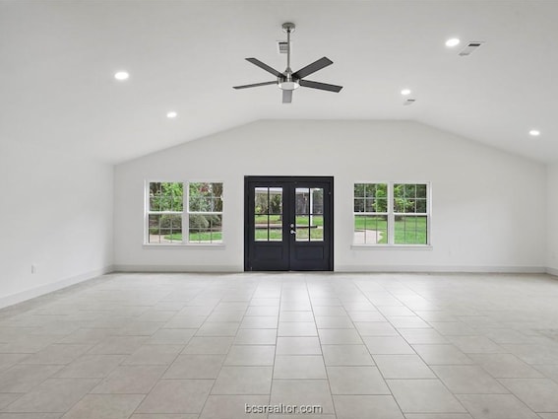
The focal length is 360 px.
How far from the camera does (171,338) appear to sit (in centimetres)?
370

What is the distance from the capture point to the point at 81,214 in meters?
6.52

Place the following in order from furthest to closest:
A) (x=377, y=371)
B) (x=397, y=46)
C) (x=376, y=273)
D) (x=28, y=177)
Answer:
1. (x=376, y=273)
2. (x=28, y=177)
3. (x=397, y=46)
4. (x=377, y=371)

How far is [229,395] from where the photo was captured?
254cm

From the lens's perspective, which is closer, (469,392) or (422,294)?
(469,392)

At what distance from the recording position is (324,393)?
8.40 ft

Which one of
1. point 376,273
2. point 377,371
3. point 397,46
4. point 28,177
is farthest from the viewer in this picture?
point 376,273

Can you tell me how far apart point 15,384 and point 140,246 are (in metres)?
5.02

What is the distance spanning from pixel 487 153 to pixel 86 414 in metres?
8.04

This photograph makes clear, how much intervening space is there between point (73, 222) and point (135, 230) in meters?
1.47

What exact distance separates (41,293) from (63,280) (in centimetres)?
52

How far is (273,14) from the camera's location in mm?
3431

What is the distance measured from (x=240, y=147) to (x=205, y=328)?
4505 millimetres

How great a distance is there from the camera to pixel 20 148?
505 centimetres

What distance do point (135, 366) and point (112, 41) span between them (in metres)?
2.97

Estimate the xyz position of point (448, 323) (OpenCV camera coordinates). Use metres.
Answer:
(1.95, 1.31, 4.16)

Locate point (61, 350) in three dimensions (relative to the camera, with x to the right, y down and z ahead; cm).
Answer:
(-201, 130, 339)

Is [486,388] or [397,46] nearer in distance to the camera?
[486,388]

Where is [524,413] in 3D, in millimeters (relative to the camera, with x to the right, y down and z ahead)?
(1570, 1305, 2309)

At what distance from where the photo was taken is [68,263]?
20.4 feet

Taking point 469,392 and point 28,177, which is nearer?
point 469,392

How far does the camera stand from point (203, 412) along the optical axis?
7.67ft

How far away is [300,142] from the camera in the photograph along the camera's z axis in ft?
25.2
